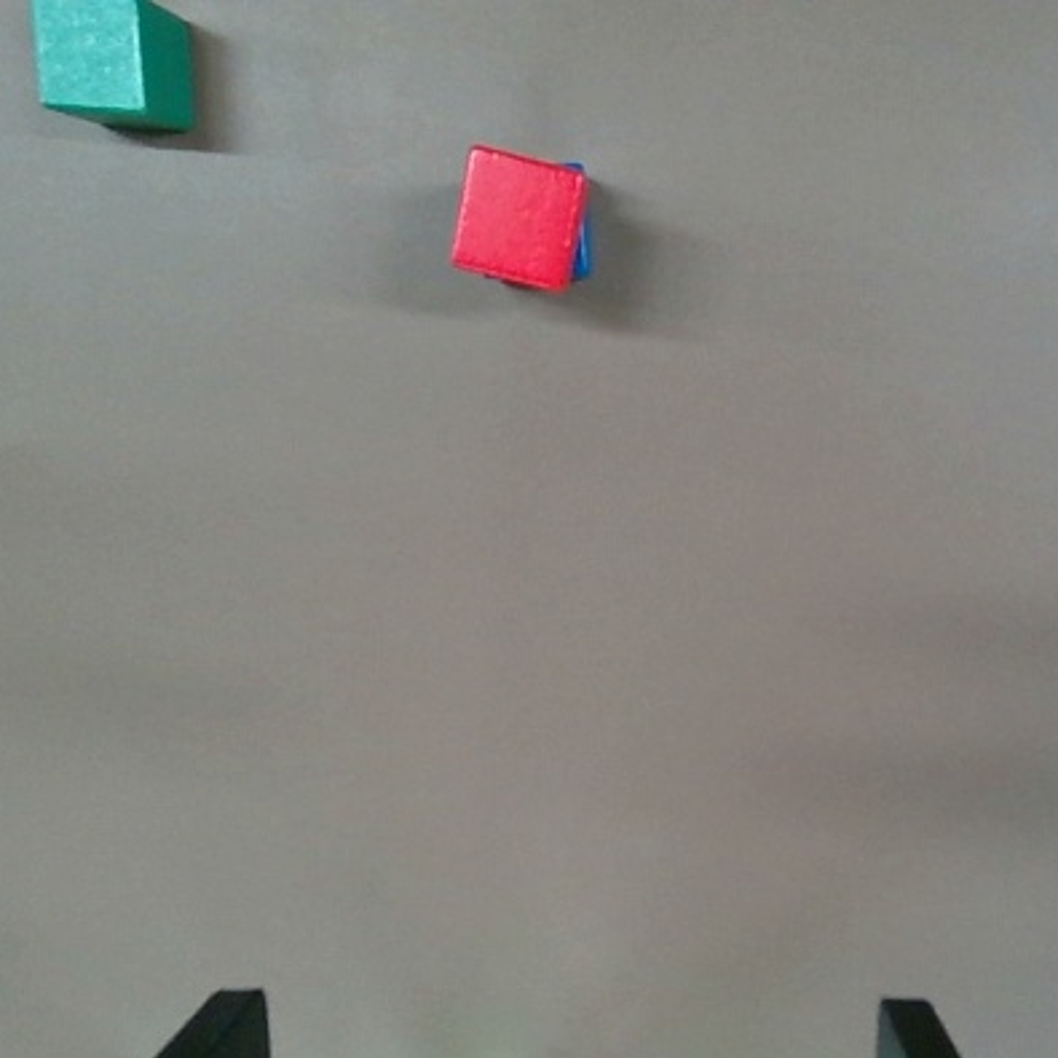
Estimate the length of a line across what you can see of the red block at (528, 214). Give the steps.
Real size: about 5.2 cm
Endpoints: (514, 286), (539, 160)
Size in the image = sqrt((539 - 514)^2 + (286 - 160)^2) = 128 px
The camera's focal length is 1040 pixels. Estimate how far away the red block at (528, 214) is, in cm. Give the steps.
Distance from the camera = focal length * real size / size in the image = 1040 * 5.2 / 128 = 42.2 cm
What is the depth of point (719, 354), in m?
0.545
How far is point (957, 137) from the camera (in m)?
0.511
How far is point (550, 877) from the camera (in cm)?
64.5
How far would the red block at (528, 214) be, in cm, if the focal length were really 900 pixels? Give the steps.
Distance from the camera = focal length * real size / size in the image = 900 * 5.2 / 128 = 36.6 cm
